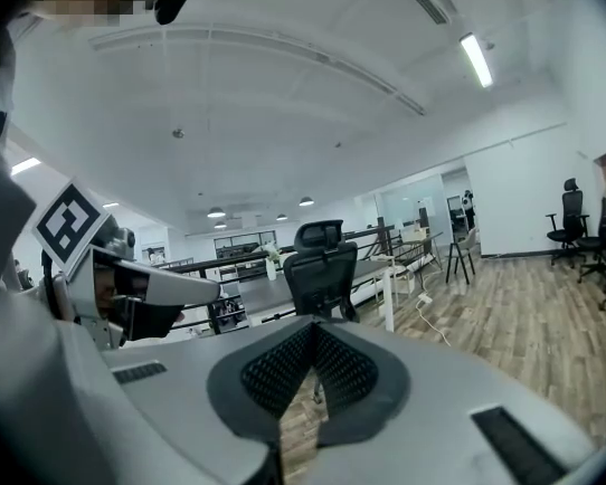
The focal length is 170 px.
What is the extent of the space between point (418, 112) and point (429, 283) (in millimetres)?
3464

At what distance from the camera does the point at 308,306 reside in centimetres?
98.8

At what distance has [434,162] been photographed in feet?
9.052

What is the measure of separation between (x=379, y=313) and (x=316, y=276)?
148.4 centimetres

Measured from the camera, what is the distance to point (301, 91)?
7.285 ft

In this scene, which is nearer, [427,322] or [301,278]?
[301,278]

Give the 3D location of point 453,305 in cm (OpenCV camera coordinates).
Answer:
(173.4, 77.0, 149.2)

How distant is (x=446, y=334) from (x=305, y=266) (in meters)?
1.478

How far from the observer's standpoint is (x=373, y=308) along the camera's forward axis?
6.822 feet

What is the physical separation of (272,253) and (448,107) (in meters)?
4.291

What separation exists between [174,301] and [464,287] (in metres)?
2.912

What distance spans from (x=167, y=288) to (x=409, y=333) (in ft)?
6.196

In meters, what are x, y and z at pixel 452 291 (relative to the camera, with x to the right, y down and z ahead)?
(2.037, 0.706, 1.801)

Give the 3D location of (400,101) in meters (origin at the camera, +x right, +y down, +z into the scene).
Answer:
(1.813, -2.647, 2.250)

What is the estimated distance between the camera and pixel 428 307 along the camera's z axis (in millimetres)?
1660

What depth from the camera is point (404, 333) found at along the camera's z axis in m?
1.390

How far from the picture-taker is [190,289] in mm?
136

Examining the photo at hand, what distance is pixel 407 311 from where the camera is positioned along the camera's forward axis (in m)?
1.766

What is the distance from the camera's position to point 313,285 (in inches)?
38.54
